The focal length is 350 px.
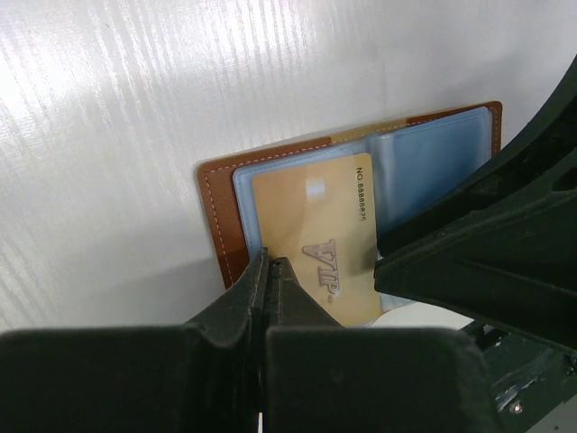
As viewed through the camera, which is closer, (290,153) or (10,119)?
(10,119)

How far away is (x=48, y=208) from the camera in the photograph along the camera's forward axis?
11.9cm

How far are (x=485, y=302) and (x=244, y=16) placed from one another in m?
0.144

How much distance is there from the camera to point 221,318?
3.17 inches

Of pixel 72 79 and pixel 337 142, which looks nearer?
pixel 72 79

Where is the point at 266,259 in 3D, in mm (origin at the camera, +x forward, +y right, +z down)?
(134, -9, 15)

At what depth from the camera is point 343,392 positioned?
0.030 m

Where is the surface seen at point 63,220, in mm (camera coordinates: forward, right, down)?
(122, -79, 0)

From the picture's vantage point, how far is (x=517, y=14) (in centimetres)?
18.6

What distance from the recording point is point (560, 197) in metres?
0.108

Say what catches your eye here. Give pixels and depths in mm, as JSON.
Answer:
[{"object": "small brown leather card holder", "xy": [221, 203], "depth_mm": 142}, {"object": "thin gold card", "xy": [315, 231], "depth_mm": 155}]

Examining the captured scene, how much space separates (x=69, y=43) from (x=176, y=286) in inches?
3.66

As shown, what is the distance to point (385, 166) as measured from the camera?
0.532ft

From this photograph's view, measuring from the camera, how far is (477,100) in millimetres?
190

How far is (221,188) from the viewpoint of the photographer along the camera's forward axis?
0.462 ft

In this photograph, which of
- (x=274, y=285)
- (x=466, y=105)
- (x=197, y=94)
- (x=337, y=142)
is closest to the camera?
(x=274, y=285)

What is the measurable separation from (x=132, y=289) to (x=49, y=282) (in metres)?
0.028

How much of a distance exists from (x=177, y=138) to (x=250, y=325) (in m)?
0.083
